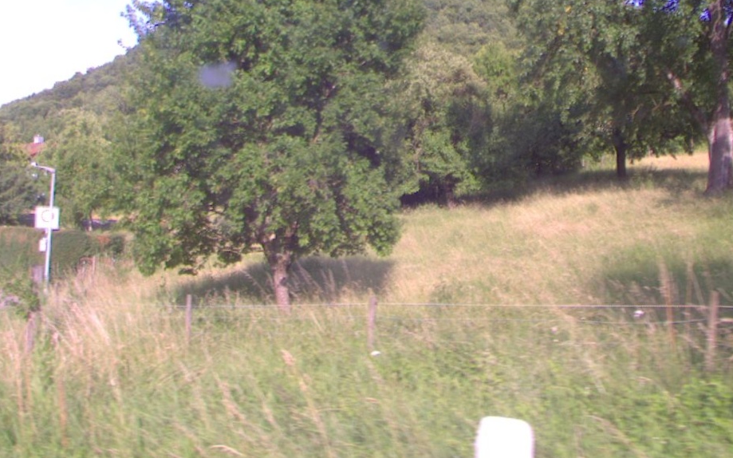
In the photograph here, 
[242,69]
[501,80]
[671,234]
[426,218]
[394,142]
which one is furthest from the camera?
[501,80]

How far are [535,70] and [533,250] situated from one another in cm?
693

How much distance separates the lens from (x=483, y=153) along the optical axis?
34879 millimetres

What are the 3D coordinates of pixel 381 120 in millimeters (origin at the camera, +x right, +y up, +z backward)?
(266, 1788, -13376)

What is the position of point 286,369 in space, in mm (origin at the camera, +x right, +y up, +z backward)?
(-796, -1360, -7964)

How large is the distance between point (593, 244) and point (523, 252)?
9.17 feet

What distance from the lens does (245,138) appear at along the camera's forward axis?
13.5m

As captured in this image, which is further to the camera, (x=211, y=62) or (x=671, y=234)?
(x=671, y=234)

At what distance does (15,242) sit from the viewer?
37106 millimetres

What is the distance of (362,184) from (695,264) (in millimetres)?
6780

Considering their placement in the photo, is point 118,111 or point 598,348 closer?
point 598,348

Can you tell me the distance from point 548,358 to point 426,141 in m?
28.4

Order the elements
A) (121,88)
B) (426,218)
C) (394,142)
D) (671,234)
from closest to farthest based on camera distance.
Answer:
1. (121,88)
2. (394,142)
3. (671,234)
4. (426,218)

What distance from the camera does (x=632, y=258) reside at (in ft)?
56.0

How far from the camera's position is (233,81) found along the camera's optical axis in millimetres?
12646

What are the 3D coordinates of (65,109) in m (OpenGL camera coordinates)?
(-25.94, 9.89, -69.10)

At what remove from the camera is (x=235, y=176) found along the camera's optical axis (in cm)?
1381

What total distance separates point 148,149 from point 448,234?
1656 centimetres

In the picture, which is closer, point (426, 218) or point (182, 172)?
point (182, 172)

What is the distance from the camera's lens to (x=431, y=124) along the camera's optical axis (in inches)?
1437

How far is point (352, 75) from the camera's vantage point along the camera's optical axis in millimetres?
14034

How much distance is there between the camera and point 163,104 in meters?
12.8

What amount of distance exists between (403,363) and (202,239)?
9864mm
